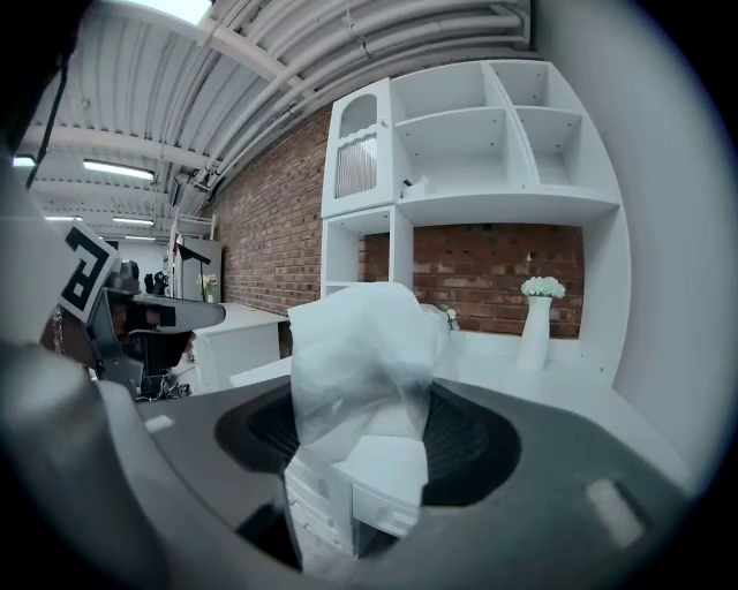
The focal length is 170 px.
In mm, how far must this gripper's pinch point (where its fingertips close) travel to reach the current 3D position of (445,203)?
524

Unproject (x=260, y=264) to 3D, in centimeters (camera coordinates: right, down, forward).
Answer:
(-95.8, -25.0, 139.5)

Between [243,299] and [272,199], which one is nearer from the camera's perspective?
[272,199]

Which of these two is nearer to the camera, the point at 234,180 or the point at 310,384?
the point at 310,384

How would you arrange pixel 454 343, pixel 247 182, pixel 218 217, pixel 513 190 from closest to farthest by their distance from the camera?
pixel 513 190
pixel 454 343
pixel 247 182
pixel 218 217

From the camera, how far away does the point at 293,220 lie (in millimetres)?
1157

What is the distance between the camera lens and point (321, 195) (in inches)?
40.35

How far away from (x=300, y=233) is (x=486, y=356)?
1.244 metres

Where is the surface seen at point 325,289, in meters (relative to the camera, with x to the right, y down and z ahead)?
(-0.157, -0.010, 0.635)

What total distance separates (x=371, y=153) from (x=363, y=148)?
54mm

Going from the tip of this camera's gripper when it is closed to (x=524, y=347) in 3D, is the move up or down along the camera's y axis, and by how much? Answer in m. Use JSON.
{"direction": "down", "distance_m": 0.123}

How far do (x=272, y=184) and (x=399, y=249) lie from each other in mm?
1468

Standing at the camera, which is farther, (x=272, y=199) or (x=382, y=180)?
(x=272, y=199)

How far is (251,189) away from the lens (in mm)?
1493

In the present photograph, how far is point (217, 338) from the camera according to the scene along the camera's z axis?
74.1 centimetres

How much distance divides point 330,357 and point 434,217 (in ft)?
2.085

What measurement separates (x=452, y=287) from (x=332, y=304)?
72.5 cm

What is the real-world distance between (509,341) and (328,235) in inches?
30.34

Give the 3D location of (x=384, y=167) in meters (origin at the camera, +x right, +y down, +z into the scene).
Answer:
(0.052, -0.395, 0.481)

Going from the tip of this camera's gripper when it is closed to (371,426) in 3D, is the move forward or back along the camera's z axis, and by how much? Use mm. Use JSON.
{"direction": "back", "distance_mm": 34}

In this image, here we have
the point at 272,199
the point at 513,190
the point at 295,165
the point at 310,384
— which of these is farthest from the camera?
the point at 272,199

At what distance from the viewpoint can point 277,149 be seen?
1288 mm

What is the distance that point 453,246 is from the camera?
688 millimetres

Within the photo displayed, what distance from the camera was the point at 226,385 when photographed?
30.08 inches

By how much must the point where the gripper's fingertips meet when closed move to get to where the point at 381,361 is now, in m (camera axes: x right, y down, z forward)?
(0.012, -0.024, -0.036)

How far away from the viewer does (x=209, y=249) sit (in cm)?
164.5

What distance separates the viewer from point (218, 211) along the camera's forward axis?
2.066 meters
